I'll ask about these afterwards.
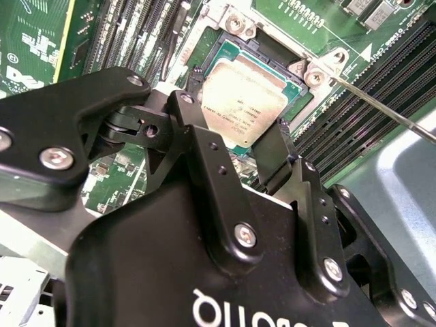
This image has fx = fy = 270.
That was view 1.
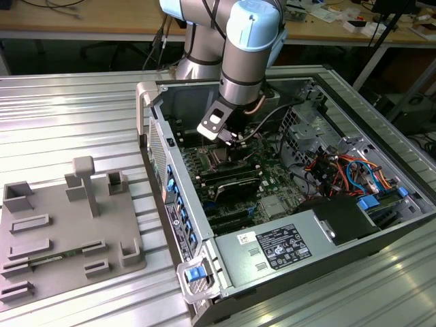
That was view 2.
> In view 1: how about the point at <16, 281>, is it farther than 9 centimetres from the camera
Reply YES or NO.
YES
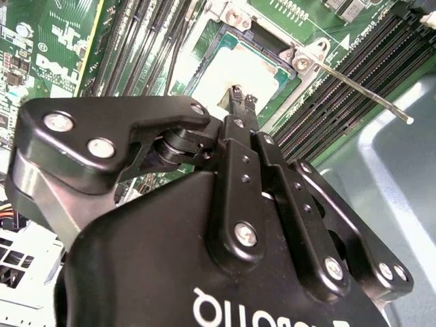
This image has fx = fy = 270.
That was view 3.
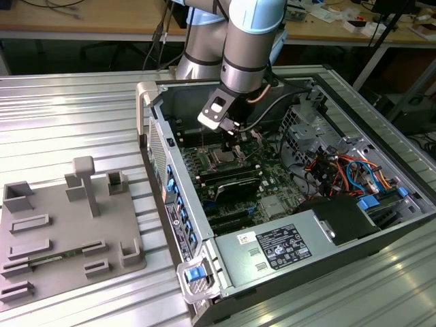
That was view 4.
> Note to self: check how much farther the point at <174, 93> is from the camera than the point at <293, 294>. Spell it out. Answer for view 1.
five centimetres
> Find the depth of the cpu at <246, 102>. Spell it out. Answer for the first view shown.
fourteen centimetres
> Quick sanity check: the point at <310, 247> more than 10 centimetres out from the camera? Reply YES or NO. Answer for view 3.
NO
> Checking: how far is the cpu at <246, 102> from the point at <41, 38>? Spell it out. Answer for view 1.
eleven centimetres
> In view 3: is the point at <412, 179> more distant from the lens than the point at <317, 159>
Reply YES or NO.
NO
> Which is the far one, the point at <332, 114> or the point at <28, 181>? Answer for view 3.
the point at <332, 114>
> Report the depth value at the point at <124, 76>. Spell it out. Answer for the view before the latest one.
seventeen centimetres
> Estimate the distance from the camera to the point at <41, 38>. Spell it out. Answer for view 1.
thirteen centimetres
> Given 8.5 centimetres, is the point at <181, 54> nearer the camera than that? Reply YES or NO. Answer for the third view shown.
NO
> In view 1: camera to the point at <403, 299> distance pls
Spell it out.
eight centimetres
